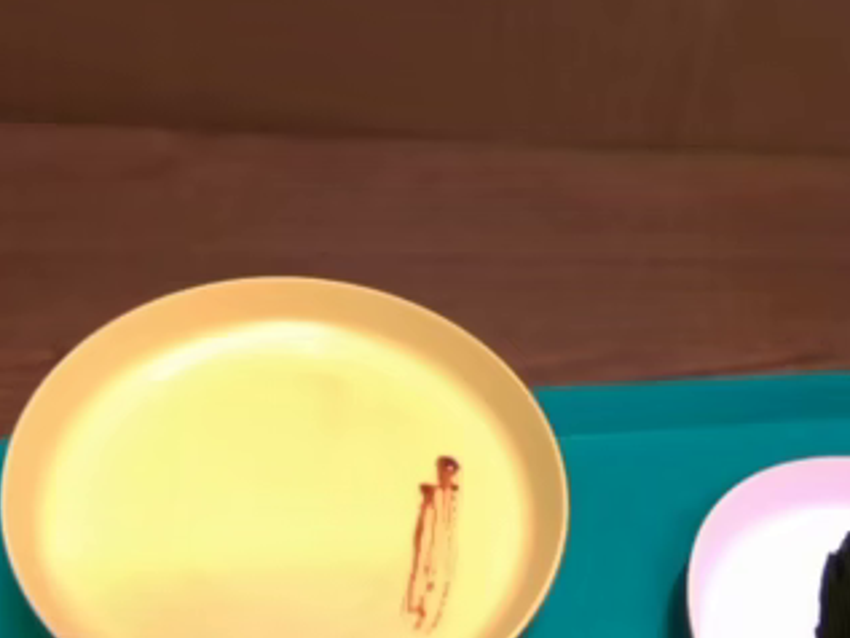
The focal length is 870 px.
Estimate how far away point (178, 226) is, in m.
0.476
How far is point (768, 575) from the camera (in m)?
0.299
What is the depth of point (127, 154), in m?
0.545
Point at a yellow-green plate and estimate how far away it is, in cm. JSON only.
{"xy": [285, 491], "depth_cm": 30.7}
